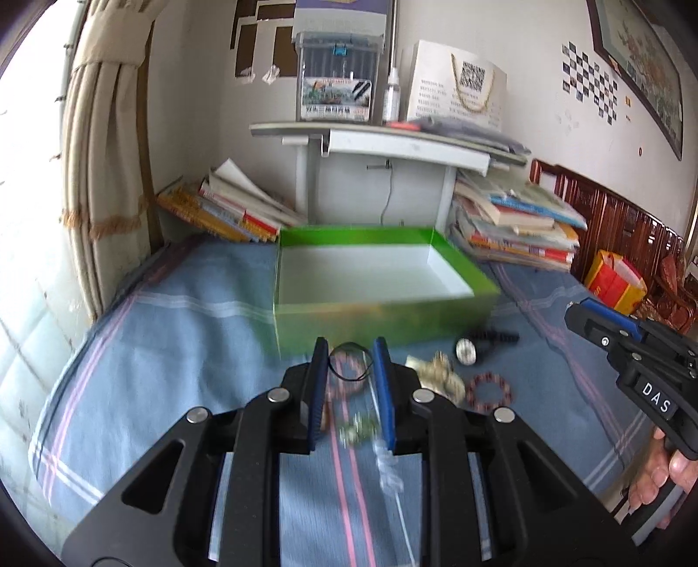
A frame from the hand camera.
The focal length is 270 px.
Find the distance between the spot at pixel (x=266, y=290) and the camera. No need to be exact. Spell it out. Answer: three hundred ninety-five millimetres
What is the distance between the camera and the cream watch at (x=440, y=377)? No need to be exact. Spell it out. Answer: two hundred sixty-two millimetres
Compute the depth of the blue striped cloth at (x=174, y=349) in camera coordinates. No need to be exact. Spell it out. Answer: two hundred seventy-five millimetres
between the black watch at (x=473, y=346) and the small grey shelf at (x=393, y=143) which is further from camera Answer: the small grey shelf
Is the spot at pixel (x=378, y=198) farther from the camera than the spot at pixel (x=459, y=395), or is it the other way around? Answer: the spot at pixel (x=378, y=198)
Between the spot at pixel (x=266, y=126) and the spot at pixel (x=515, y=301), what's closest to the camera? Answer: the spot at pixel (x=266, y=126)
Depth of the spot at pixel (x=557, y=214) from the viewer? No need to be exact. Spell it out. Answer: four hundred thirty-five millimetres
